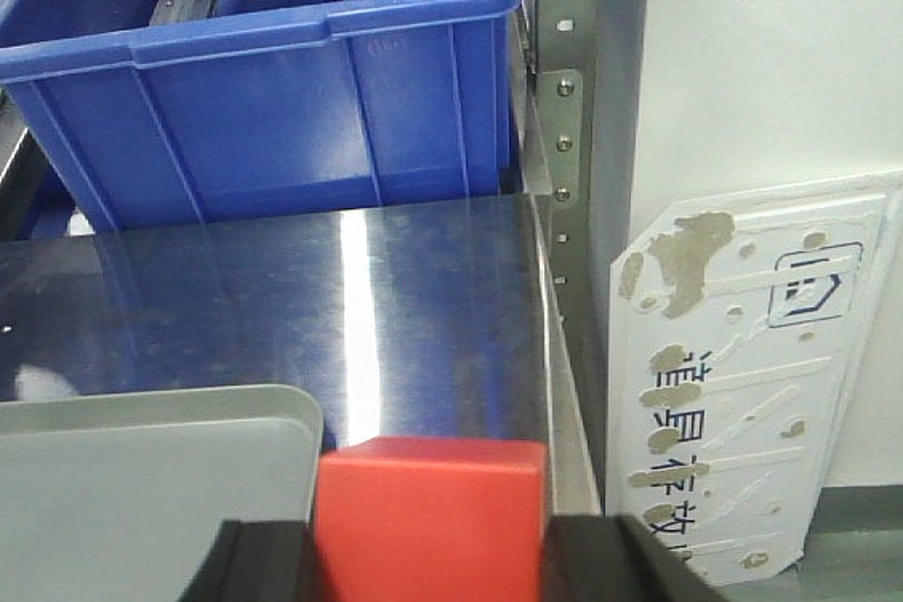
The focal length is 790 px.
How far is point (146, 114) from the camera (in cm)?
55.8
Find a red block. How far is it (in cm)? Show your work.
Pixel: (425, 521)
Opposite edges: (321, 564), (538, 571)
Span in the image = sqrt((538 - 321)^2 + (571 - 564)^2) = 217 px
Actual span ≈ 3.0 cm
Depth = focal length * actual span / span in the image = 790 * 3.0 / 217 = 10.9 cm
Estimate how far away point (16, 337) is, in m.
0.515
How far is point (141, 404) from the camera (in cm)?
42.3
